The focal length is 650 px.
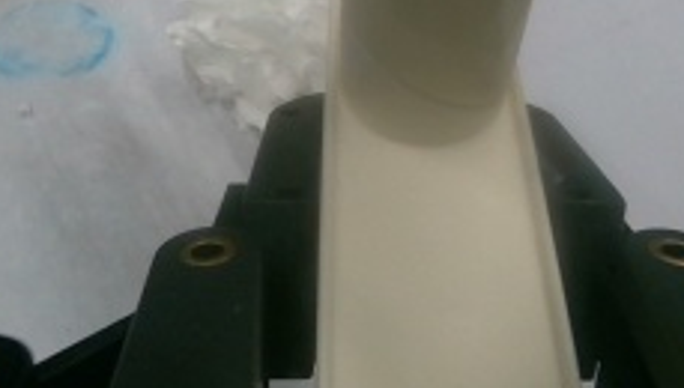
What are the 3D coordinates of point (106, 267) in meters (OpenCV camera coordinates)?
(-0.075, 0.023, 0.211)

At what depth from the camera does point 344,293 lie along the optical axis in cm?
7.6

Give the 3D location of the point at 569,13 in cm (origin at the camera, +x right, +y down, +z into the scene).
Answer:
(10.7, -8.5, 29.7)

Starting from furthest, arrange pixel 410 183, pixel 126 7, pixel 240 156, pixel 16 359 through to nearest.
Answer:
pixel 126 7 → pixel 240 156 → pixel 410 183 → pixel 16 359

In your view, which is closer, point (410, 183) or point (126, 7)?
point (410, 183)

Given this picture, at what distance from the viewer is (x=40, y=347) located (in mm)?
196

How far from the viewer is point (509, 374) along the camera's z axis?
0.07 m

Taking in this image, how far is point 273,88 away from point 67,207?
8.3cm

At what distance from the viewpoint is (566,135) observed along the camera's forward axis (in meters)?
0.09

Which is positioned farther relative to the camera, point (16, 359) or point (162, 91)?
point (162, 91)

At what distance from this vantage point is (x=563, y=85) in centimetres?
27.3

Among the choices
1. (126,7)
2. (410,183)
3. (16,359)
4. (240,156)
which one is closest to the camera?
(16,359)

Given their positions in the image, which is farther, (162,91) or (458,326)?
(162,91)

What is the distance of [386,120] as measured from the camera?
0.09 metres

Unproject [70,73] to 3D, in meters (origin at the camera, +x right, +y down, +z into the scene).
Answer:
(-0.106, -0.047, 0.251)

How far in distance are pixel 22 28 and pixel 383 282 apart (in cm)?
24.2

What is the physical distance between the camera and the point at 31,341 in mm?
197

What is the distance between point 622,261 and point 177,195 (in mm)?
178

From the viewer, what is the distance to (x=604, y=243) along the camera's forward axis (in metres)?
0.08

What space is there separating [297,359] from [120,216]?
0.16 metres

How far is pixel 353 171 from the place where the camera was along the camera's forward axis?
0.280ft

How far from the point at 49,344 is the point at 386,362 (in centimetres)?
15.7
